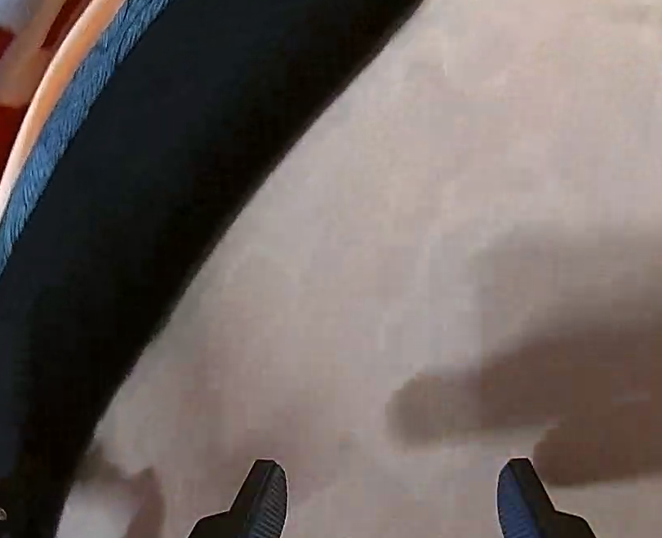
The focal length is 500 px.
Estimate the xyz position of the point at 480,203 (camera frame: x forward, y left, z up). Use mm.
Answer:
(134, -41, 19)

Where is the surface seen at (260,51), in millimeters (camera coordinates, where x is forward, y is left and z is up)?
(172, 27, 80)

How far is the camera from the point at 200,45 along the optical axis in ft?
0.62

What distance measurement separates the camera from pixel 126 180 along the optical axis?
0.655ft

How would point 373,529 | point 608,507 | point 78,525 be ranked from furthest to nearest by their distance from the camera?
point 78,525
point 373,529
point 608,507

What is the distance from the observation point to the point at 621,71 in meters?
0.11

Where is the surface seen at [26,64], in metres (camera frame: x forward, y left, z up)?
(0.269, 0.204, 0.141)

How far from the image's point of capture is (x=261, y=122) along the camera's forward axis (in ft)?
0.58

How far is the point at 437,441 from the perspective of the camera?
0.437 ft

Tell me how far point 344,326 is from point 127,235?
0.10 m

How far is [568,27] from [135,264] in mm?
180

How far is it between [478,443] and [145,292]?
0.477 ft

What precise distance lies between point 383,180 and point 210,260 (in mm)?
77

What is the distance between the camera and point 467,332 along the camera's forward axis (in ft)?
0.43

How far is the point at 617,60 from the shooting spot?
0.11m

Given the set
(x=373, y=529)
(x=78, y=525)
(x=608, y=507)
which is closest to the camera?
(x=608, y=507)

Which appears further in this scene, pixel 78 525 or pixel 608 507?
pixel 78 525

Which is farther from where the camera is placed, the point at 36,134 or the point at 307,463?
the point at 36,134

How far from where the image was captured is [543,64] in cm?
12.6

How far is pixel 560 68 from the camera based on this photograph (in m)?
0.12

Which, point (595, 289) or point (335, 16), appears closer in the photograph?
point (595, 289)

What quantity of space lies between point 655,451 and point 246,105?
171mm

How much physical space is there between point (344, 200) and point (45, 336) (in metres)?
0.17
